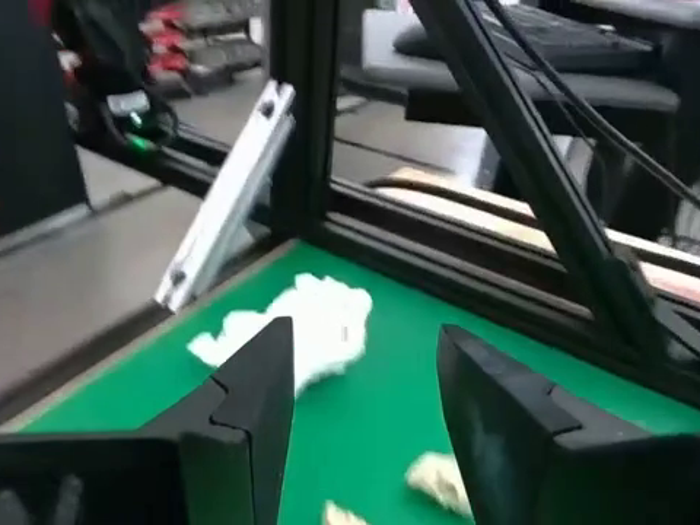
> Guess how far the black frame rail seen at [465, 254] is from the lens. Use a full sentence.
The black frame rail seen at [465, 254] appears at a camera distance of 13.0 inches.
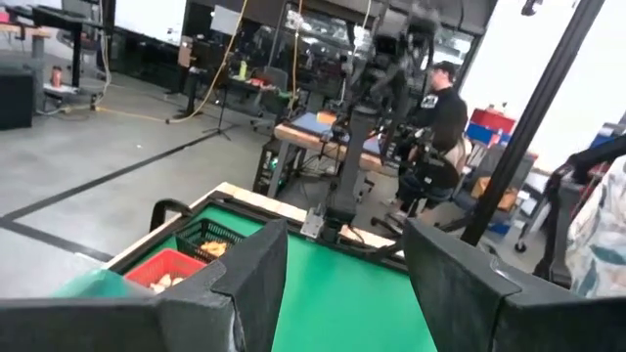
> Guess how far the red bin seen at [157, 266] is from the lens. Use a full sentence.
The red bin seen at [157, 266] appears at a camera distance of 23.1 inches.
